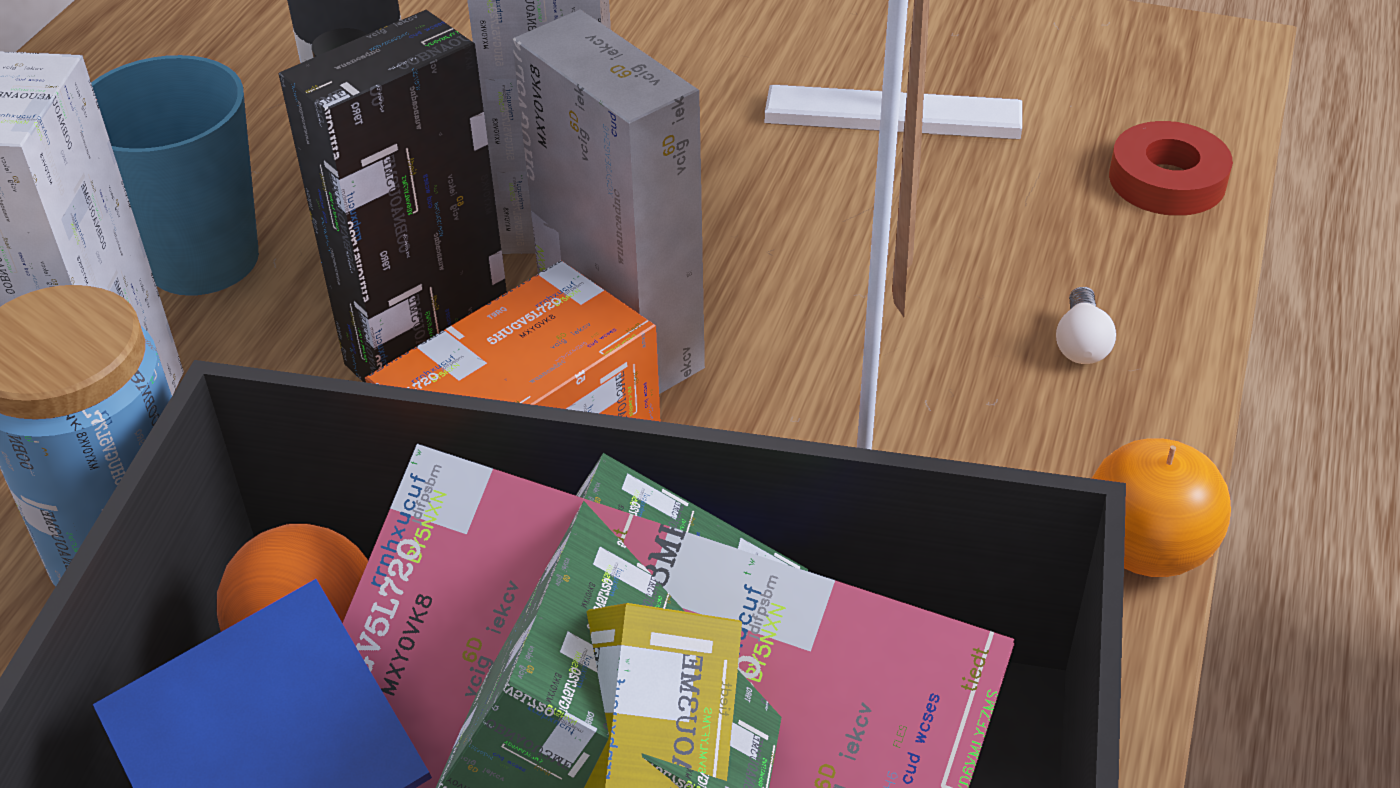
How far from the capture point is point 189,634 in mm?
740

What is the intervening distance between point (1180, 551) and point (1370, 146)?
1513 mm

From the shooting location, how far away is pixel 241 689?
2.012 ft

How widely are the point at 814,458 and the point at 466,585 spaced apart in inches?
5.93

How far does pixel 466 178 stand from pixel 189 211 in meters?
0.172

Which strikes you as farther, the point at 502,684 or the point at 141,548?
the point at 141,548

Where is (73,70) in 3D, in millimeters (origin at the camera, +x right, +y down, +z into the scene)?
(-283, -146, 750)

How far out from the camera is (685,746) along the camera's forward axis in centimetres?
55.8

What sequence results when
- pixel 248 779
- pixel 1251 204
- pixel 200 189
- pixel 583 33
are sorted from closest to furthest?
1. pixel 248 779
2. pixel 583 33
3. pixel 200 189
4. pixel 1251 204

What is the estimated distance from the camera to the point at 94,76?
1.104 meters

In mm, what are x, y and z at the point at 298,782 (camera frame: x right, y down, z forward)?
(-144, 139, 594)

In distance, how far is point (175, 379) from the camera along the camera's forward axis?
885 mm

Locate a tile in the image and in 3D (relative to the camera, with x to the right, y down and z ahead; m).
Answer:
[264, 710], at (-0.160, 0.116, 0.609)

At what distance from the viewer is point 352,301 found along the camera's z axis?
839 millimetres

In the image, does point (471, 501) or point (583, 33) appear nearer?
point (471, 501)

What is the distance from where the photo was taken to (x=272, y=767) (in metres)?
0.597

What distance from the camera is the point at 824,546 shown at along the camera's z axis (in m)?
0.718

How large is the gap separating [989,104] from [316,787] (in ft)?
2.097

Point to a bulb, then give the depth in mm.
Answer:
(1085, 329), 869 mm
